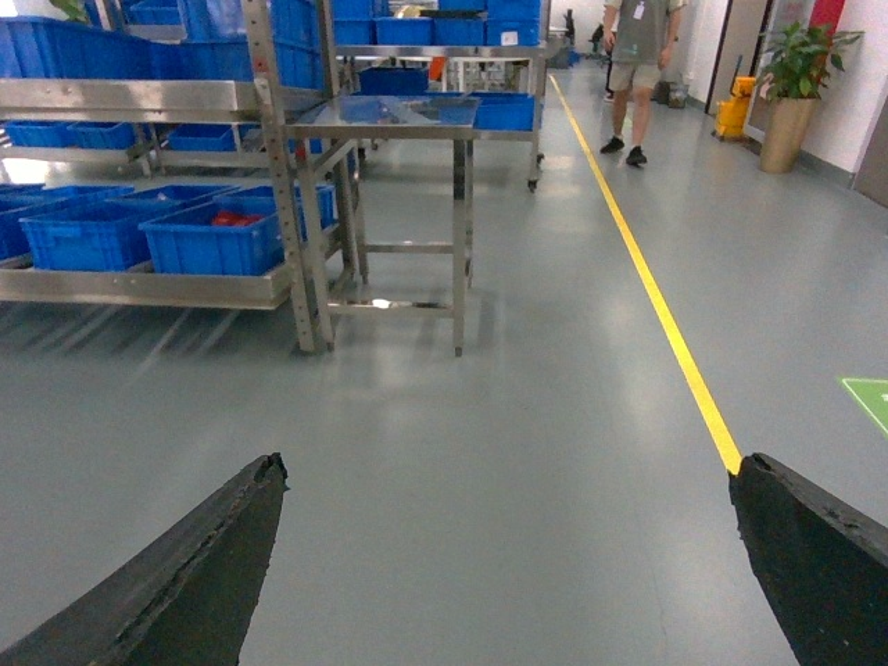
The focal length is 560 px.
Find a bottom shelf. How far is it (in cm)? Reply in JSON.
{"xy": [140, 287], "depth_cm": 173.5}
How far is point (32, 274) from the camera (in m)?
1.74
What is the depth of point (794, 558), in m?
0.09
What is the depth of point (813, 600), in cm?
8.2
